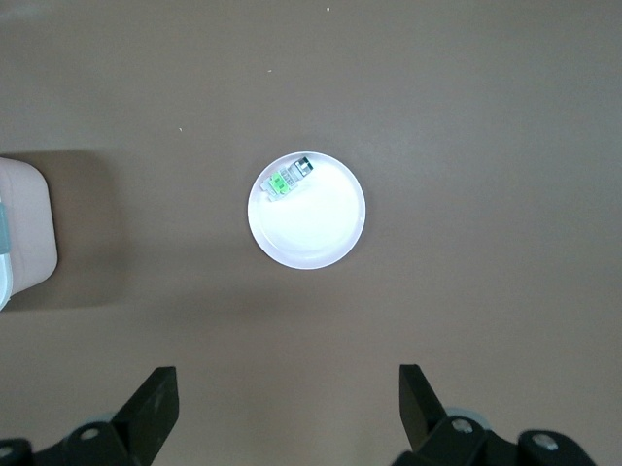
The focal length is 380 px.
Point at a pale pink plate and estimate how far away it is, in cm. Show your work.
Position in the image: (317, 233)
Edges: (247, 210), (365, 210)
Size in pixels = 365 - 247 = 118 px
Real size ≈ 18.7 cm
Depth = focal length · real size / size in pixels = 380 · 18.7 / 118 = 60.2 cm
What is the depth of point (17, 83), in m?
0.586
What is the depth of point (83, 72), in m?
0.584
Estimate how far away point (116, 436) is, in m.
0.103
